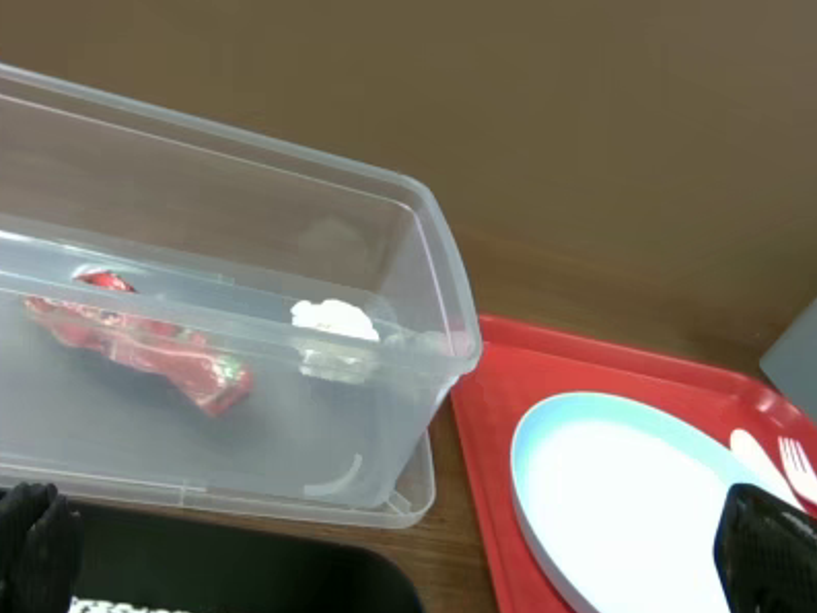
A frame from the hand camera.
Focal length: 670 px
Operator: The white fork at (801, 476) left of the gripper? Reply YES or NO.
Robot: NO
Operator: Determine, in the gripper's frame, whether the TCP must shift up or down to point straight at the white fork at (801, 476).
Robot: down
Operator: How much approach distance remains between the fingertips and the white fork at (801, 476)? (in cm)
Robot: 27.0cm
